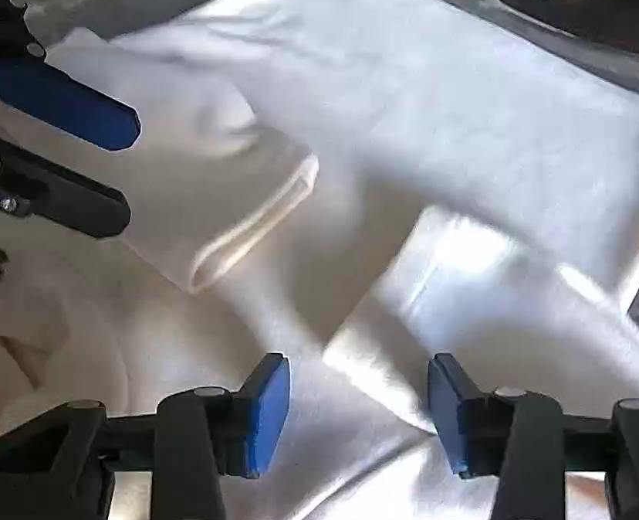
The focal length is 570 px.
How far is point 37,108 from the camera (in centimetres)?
17.8

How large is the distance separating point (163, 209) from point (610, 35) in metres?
0.328

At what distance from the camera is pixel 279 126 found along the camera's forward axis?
0.250 metres

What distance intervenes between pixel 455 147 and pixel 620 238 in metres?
0.082

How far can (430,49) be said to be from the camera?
11.67 inches

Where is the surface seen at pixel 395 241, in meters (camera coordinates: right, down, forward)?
(0.028, -0.007, 0.209)

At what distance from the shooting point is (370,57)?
0.288 meters

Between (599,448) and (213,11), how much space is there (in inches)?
12.18

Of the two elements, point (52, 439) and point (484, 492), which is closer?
point (52, 439)

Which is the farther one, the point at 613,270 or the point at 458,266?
the point at 613,270

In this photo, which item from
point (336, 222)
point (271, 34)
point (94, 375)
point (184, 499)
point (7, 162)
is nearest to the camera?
point (184, 499)

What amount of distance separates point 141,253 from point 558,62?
24.6 cm

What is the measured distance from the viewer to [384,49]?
0.963ft

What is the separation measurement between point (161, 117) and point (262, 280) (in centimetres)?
8.8

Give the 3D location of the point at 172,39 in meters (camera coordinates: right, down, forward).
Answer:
(-0.078, -0.114, 0.278)

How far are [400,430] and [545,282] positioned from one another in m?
0.061

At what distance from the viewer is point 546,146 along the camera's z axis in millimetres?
247

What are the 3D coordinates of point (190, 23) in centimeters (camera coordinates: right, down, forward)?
(-7.3, -12.9, 29.3)

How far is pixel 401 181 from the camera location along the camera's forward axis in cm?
23.0

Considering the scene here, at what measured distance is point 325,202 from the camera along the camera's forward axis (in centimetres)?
22.2

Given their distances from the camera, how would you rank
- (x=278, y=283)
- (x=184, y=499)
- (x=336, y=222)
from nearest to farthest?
(x=184, y=499), (x=278, y=283), (x=336, y=222)

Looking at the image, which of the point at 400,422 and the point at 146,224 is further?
the point at 146,224

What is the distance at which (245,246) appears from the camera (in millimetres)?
201
